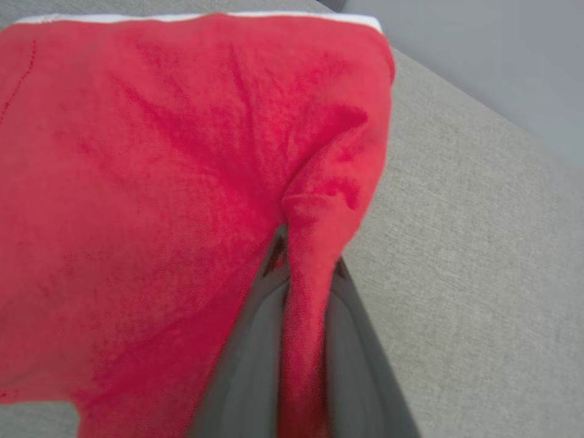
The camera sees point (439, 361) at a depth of 0.171 metres.
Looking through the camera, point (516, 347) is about 0.190 metres away.
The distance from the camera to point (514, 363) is 0.188 metres.
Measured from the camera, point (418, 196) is 0.184 metres away.
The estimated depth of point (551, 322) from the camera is 0.202 metres.
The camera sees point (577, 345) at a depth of 0.208 metres.
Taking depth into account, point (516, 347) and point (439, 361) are 0.067 metres apart.
